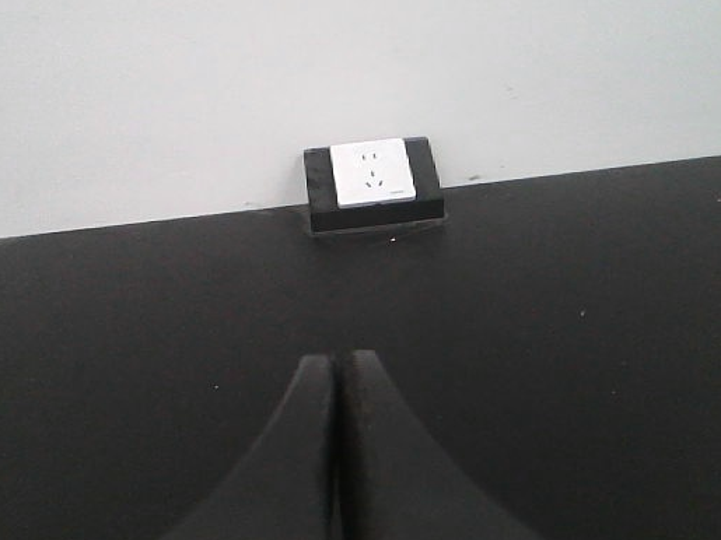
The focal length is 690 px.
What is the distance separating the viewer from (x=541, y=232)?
69.7 centimetres

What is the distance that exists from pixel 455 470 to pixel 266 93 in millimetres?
720

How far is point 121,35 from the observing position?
2.323 ft

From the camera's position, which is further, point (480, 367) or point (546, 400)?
point (480, 367)

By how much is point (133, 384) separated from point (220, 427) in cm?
9.4

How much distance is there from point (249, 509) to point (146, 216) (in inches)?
30.51

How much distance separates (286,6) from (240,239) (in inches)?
10.01

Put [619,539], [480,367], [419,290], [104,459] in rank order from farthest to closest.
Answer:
[419,290]
[480,367]
[104,459]
[619,539]

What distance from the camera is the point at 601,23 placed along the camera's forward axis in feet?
2.50

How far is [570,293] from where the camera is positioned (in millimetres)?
590

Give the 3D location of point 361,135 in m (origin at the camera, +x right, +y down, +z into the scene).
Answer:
(0.002, -0.158, 0.794)

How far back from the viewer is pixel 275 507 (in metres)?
0.07

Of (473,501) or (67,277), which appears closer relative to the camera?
(473,501)

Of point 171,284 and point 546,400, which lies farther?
point 171,284

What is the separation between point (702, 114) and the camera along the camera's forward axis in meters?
0.83

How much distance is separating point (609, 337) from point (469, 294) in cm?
12.0

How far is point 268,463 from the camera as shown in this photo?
0.270 ft

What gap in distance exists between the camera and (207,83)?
0.74 m

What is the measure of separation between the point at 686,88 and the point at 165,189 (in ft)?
2.04

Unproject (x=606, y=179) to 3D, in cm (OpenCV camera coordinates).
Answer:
(28.9, -10.7, 81.2)

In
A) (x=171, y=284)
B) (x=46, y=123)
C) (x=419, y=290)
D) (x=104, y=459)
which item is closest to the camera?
(x=104, y=459)

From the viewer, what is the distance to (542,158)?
0.83 metres

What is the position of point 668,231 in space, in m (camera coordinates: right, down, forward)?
(0.299, -0.038, 0.679)
